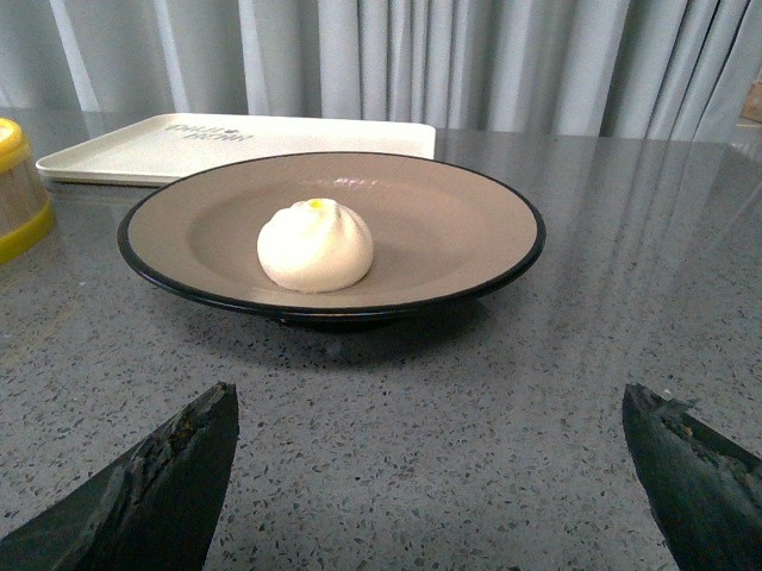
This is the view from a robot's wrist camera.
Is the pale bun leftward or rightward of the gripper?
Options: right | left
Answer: left
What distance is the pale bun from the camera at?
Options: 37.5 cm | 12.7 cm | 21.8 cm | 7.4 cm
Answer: 21.8 cm
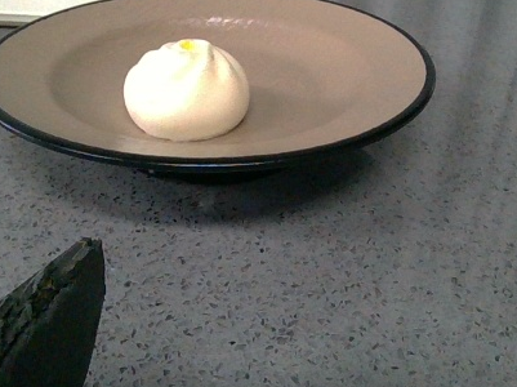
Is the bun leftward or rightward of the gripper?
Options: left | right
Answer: left
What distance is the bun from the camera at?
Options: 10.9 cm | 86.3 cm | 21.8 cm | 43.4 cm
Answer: 21.8 cm
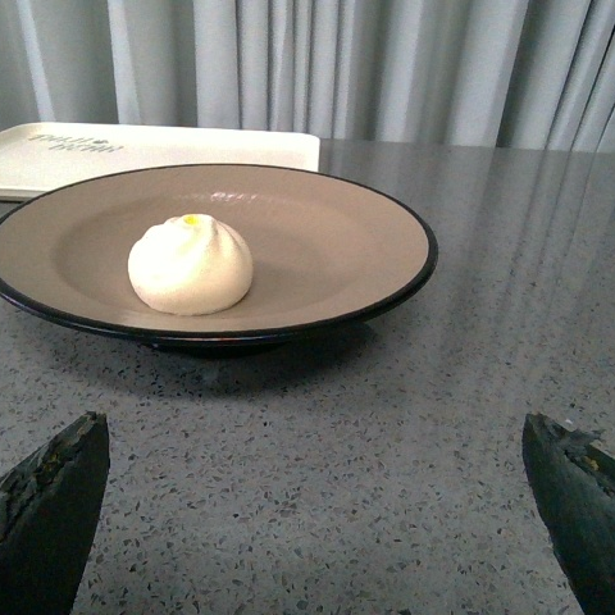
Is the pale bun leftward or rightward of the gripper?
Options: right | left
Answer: left
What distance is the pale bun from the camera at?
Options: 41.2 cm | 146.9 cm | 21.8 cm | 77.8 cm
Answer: 21.8 cm
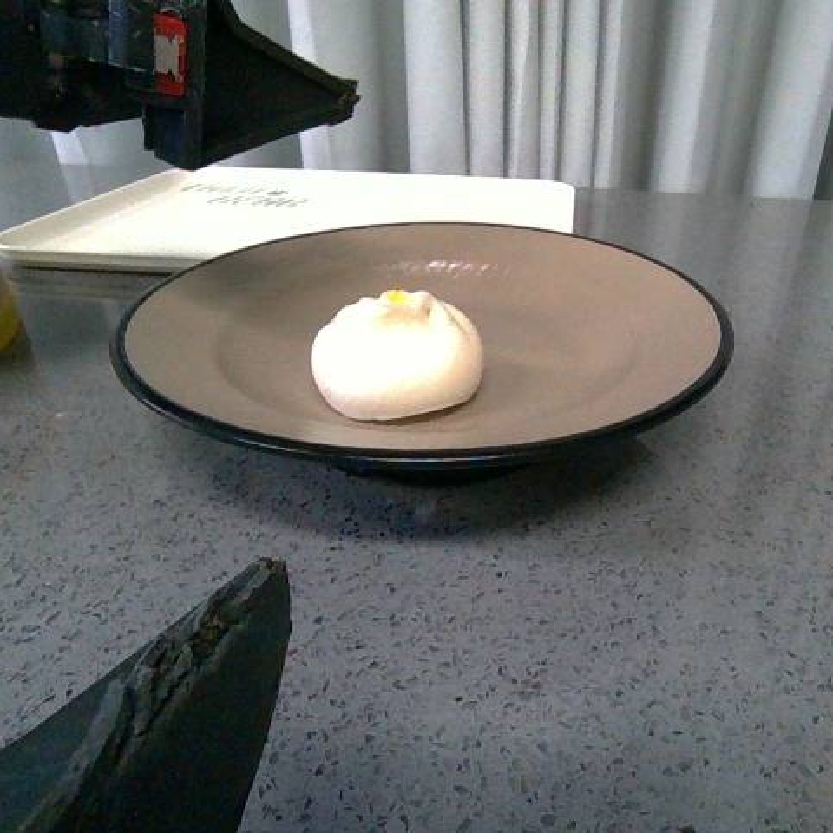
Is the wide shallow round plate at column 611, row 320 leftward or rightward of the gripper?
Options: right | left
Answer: right
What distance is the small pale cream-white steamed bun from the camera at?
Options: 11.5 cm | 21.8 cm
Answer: 21.8 cm
